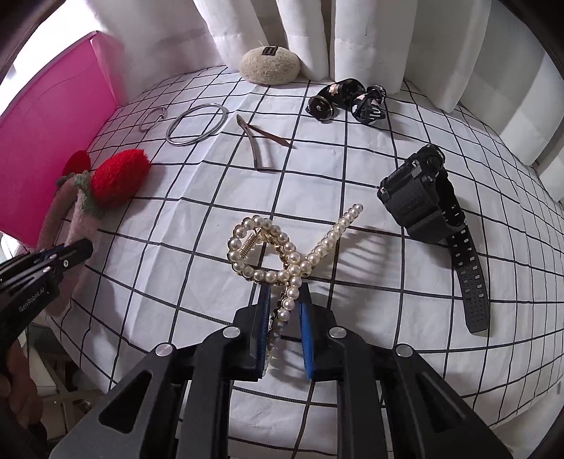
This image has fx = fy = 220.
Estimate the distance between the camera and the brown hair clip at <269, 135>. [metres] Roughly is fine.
0.18 metres

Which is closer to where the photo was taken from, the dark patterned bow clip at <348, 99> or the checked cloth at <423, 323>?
the checked cloth

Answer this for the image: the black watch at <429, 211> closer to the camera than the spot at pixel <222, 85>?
yes

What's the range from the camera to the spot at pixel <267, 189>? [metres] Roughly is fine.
0.16 metres

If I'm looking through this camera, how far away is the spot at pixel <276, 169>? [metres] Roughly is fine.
0.16 metres

